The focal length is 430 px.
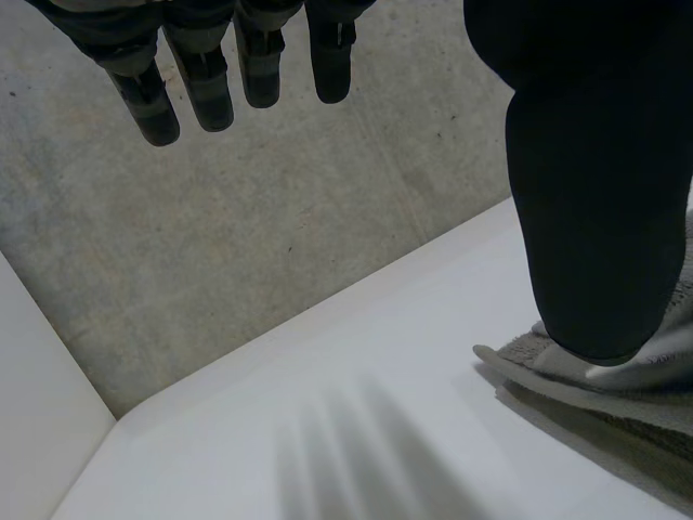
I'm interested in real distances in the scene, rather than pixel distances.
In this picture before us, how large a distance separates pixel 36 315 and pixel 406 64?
0.669 m

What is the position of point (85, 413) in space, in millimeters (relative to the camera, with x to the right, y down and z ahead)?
(-358, 204, 574)

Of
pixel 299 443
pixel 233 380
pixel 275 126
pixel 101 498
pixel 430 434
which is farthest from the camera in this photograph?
pixel 275 126

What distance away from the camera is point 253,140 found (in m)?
0.652

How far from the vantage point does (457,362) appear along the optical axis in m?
0.311

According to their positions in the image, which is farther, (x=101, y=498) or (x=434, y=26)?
(x=434, y=26)

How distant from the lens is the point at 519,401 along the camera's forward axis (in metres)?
0.242

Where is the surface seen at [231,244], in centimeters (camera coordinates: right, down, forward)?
(-18.1, -3.0, 66.1)

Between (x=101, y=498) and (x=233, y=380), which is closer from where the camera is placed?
(x=101, y=498)

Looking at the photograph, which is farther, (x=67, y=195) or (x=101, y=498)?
(x=67, y=195)

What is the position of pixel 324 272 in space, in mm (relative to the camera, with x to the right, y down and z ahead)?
(-38, 14, 697)

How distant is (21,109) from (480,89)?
69.6 cm

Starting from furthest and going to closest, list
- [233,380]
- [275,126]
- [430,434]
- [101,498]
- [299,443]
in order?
1. [275,126]
2. [233,380]
3. [101,498]
4. [299,443]
5. [430,434]

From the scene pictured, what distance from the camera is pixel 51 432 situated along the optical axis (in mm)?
491

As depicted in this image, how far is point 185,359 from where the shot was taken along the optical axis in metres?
0.666

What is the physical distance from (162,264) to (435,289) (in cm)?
41.5

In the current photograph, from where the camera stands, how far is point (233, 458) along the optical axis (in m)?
0.339

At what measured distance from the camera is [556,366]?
0.230m

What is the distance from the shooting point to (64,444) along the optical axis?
50.1 cm

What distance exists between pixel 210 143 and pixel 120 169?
5.30 inches

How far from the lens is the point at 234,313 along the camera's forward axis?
67.4 centimetres

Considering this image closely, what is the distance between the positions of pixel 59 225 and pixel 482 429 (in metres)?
0.636

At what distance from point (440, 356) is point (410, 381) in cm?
3.2
